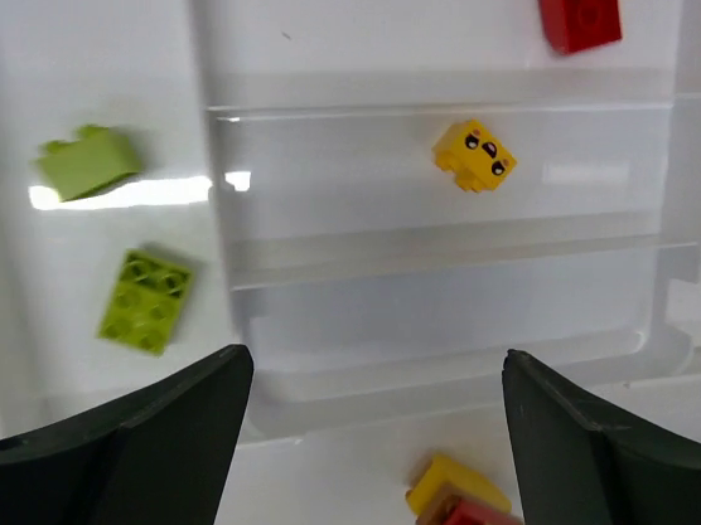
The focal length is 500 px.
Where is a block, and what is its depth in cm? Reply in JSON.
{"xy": [151, 288], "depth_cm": 23.9}
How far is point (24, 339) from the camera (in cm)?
24.2
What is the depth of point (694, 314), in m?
0.34
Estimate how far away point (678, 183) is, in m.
0.29
